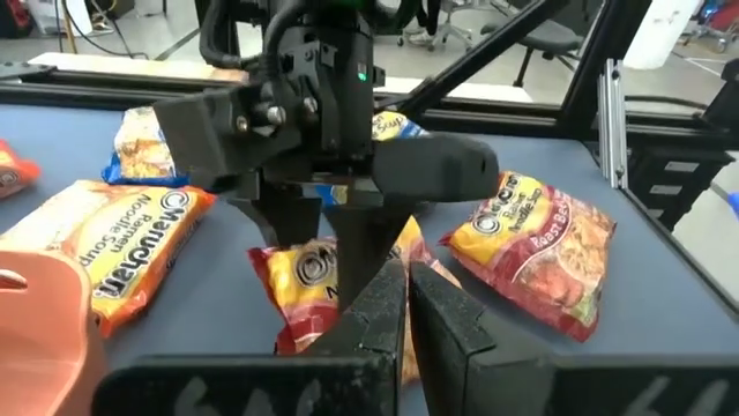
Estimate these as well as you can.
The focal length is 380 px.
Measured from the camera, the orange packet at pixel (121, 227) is 25.6 centimeters away.
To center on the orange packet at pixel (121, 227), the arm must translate left.
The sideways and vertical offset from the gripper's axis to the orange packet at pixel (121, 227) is 18.4 centimeters to the left and 4.2 centimeters down.
